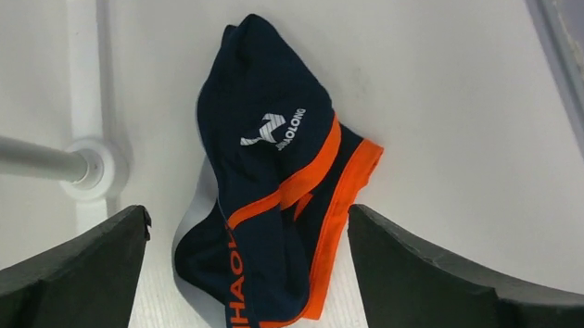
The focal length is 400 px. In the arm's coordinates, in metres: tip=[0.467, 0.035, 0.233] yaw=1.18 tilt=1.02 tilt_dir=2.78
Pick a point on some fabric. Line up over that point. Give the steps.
Fabric: pixel (290, 163)
Where the gripper would land: (257, 216)
Error right in the picture ≈ 0.026 m
Error up in the picture ≈ 0.043 m
Picture right, in the arm's axes = (cos(yaw), sin(yaw)) = (cos(1.18), sin(1.18)) = (0.381, 0.925)
Picture up, in the arm's axes = (-sin(yaw), cos(yaw)) = (-0.925, 0.381)
Move = error right × picture right + error up × picture up = 0.026 × (0.381, 0.925) + 0.043 × (-0.925, 0.381) = (-0.030, 0.040) m
New position = tip + move = (0.467, 0.035) + (-0.030, 0.040) = (0.437, 0.075) m
Distance to move = √((-0.030)² + 0.040²) = 0.050 m
Lined up before moving (within 0.02 m)? 0.050 ≥ 0.02, so no
